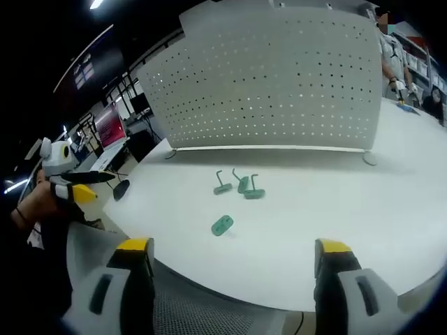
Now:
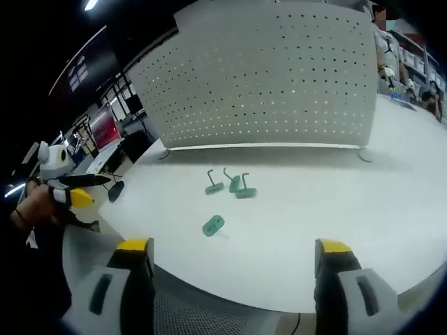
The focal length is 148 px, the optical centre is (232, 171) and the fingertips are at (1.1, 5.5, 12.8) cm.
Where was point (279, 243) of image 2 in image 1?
[286, 243]
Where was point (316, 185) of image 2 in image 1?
[322, 188]
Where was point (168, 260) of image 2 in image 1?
[175, 259]
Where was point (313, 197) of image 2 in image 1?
[319, 199]
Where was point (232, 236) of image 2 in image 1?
[239, 236]
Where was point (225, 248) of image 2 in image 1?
[232, 248]
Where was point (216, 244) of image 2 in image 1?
[224, 244]
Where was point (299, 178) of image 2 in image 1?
[306, 180]
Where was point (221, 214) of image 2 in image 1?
[230, 214]
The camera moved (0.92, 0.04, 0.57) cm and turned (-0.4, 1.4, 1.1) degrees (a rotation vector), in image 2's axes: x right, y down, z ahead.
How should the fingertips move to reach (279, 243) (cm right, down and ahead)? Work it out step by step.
Same point in image 1: (286, 243)
Lens distortion: too large to triangulate
Estimated depth ≈ 21.0 cm
Right of the camera ≈ 7.6 cm
Down from the camera ≈ 11.6 cm
From the fingertips = (right, down, depth) - fingertips = (7.6, 11.6, 21.0) - (1.1, 5.5, 12.8) = (6.5, 6.1, 8.2) cm
Would closing now pinch that exact spot? no
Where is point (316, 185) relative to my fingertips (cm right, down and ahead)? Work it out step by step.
Same point in image 1: (322, 188)
Lens distortion: too large to triangulate
Estimated depth ≈ 26.7 cm
Right of the camera ≈ 17.2 cm
Down from the camera ≈ 3.0 cm
From the fingertips = (right, down, depth) - fingertips = (17.2, 3.0, 26.7) - (1.1, 5.5, 12.8) = (16.1, -2.5, 13.9) cm
Would closing now pinch that exact spot? no
